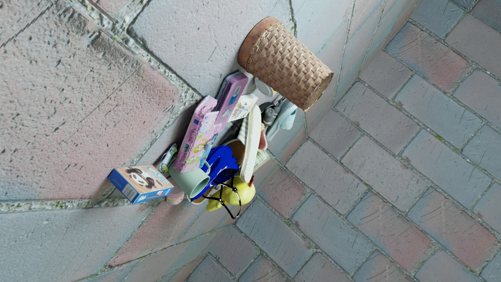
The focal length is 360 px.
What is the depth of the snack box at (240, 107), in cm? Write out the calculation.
Edges: (251, 93), (232, 121)
True size ≈ 10.7 cm
Size in pixels = √((251 - 232)² + (121 - 93)²) = 34 px
Distance = focal length · true size / size in pixels = 360 · 10.7 / 34 = 113.3 cm
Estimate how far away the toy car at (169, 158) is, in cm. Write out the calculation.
Edges: (175, 143), (161, 173)
True size ≈ 8.7 cm
Size in pixels = √((175 - 161)² + (173 - 143)²) = 33 px
Distance = focal length · true size / size in pixels = 360 · 8.7 / 33 = 94.9 cm
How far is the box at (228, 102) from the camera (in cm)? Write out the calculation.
Edges: (241, 71), (214, 124)
True size ≈ 16.4 cm
Size in pixels = √((241 - 214)² + (124 - 71)²) = 59 px
Distance = focal length · true size / size in pixels = 360 · 16.4 / 59 = 100.1 cm
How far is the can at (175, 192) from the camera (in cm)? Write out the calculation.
Edges: (171, 177), (171, 204)
True size ≈ 8.5 cm
Size in pixels = 204 - 177 = 27 px
Distance = focal length · true size / size in pixels = 360 · 8.5 / 27 = 113.3 cm
